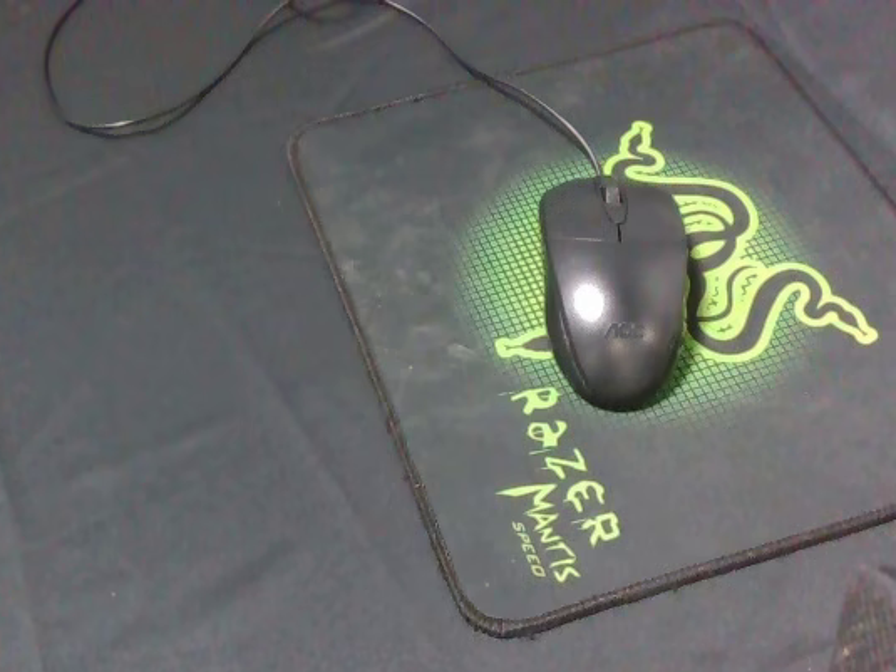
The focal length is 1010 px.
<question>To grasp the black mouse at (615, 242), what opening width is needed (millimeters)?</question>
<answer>I'd say 53 millimeters.</answer>
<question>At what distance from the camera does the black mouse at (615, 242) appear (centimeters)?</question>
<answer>Somewhere near 40.4 centimeters.</answer>
